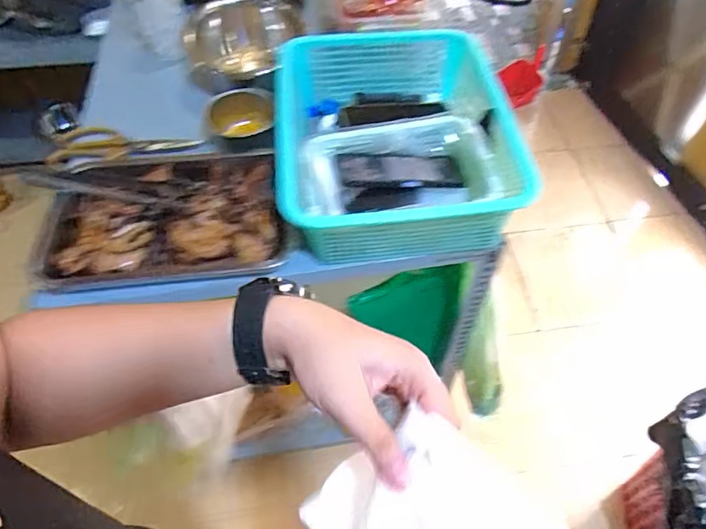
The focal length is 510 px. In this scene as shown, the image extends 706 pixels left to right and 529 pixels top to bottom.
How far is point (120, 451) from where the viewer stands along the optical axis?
2.661 ft

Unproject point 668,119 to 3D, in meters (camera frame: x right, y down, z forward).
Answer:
(1.210, -0.557, 1.869)

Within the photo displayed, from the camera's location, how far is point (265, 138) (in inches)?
28.55

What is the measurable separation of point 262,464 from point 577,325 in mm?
1026

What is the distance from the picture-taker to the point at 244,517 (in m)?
1.27

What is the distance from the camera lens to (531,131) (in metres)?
2.43

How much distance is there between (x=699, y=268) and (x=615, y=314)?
0.38 meters

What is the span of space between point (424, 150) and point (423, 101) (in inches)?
5.70

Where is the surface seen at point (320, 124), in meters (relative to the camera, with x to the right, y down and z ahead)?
(-0.049, -0.215, 0.780)

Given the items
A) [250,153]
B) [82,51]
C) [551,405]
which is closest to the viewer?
[250,153]

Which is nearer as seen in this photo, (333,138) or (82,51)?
(333,138)

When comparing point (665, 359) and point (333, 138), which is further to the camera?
point (665, 359)

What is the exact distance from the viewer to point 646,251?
172.6 cm

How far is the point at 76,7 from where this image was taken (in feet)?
5.28

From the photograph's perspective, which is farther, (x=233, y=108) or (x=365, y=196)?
(x=233, y=108)

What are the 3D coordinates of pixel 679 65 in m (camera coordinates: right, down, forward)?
(1.210, -0.739, 1.802)

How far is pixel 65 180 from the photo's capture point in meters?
0.67

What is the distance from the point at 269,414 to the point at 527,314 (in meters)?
0.87

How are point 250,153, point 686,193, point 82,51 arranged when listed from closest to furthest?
point 250,153 → point 82,51 → point 686,193

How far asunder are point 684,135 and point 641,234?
0.40 meters

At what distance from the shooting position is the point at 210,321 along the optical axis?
13.27 inches

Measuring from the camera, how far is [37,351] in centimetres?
35.8

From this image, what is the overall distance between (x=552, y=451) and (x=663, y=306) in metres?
0.63
